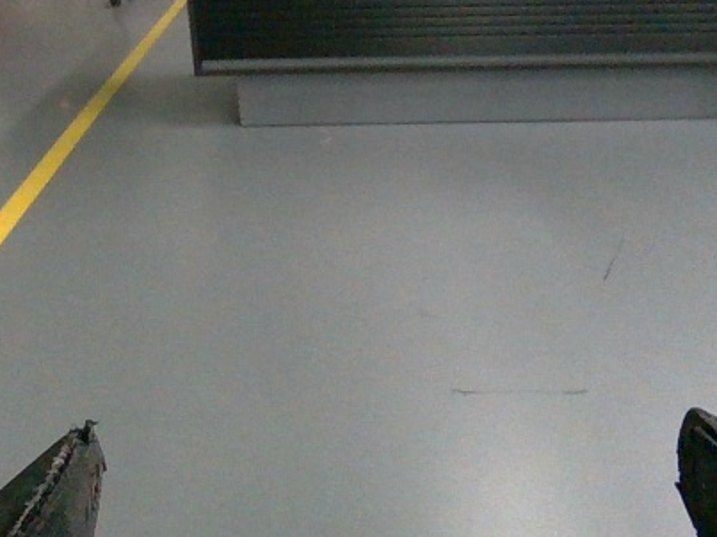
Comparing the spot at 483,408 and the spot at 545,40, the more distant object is the spot at 545,40.
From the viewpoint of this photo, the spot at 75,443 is 91mm away.
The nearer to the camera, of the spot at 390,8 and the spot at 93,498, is the spot at 93,498.
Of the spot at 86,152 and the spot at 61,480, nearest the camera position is the spot at 61,480.
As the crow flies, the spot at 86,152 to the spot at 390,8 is 794mm.
